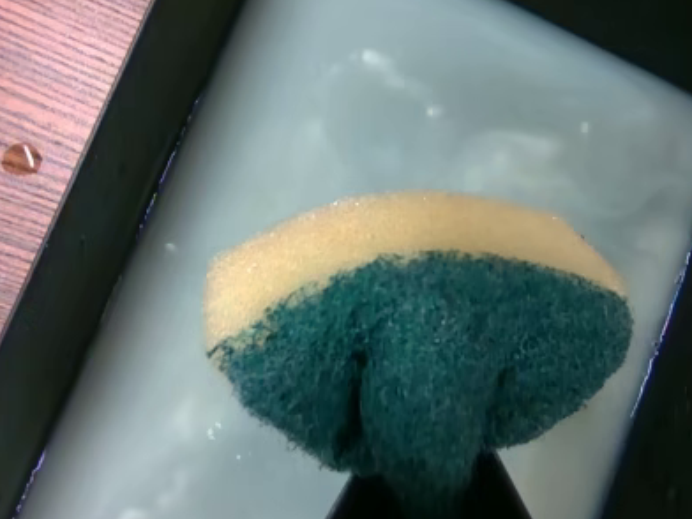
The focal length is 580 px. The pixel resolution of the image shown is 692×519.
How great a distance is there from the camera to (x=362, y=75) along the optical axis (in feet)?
0.61

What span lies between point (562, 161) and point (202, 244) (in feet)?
0.40

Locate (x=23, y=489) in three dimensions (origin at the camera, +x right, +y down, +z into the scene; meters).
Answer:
(-0.091, 0.066, 0.179)

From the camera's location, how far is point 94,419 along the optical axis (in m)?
0.18

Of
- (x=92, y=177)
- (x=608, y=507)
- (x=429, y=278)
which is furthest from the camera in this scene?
(x=608, y=507)

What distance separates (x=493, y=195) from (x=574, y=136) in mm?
36

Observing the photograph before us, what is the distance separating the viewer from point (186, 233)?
0.601ft

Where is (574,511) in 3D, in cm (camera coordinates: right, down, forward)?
(7.7, 8.5, 18.4)

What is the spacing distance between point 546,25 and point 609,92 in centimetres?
3.2

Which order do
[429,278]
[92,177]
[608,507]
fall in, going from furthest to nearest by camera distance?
[608,507]
[92,177]
[429,278]

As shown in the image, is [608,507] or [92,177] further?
[608,507]

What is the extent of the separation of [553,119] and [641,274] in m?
0.06

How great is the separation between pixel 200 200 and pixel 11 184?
0.06 metres

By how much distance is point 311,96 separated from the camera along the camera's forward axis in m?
0.18

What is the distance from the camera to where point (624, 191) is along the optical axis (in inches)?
7.38

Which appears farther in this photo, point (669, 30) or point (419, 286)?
point (669, 30)

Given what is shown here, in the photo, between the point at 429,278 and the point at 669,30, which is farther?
the point at 669,30

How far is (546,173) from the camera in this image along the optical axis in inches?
7.36

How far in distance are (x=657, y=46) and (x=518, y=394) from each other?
154 mm

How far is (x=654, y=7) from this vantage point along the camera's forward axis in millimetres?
161

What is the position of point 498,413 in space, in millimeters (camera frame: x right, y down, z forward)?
(22, 22, 80)

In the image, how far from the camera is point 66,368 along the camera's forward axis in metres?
0.17

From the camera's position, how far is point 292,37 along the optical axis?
0.18 m
